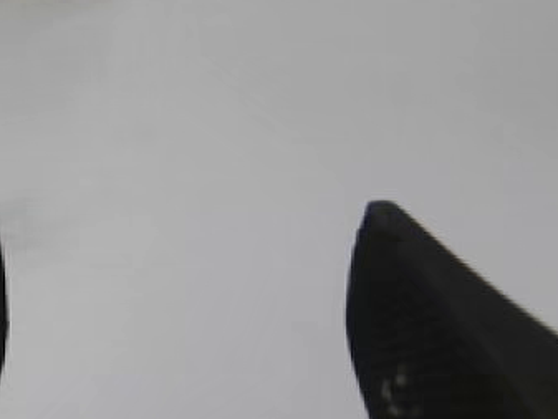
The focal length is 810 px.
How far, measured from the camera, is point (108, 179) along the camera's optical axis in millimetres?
374

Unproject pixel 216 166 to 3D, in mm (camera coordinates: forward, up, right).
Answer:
(382, 20, -29)

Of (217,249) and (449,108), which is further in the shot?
(449,108)

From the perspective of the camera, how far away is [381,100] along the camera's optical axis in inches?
16.11

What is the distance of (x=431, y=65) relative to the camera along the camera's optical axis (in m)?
0.423

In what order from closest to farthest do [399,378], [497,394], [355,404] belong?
[497,394] < [399,378] < [355,404]

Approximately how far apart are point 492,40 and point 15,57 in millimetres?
250

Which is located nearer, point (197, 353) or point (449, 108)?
point (197, 353)

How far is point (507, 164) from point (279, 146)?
10.6 centimetres

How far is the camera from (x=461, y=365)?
0.086 metres

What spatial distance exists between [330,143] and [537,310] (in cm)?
11.4

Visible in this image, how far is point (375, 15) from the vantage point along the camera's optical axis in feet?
1.437

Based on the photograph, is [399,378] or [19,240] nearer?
[399,378]

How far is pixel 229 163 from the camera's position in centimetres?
38.4

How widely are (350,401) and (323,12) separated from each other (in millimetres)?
208

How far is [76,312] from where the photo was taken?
0.341 metres

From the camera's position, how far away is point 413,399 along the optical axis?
0.334ft

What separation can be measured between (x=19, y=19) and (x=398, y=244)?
36.4cm

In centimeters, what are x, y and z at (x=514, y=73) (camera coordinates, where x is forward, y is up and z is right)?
(42.4, 7.0, 11.9)

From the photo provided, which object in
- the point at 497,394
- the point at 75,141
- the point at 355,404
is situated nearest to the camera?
the point at 497,394

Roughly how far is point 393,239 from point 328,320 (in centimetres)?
24.5

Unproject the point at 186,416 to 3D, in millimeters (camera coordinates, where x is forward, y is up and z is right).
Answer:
(324, -79, -36)

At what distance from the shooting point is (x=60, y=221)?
1.185 ft
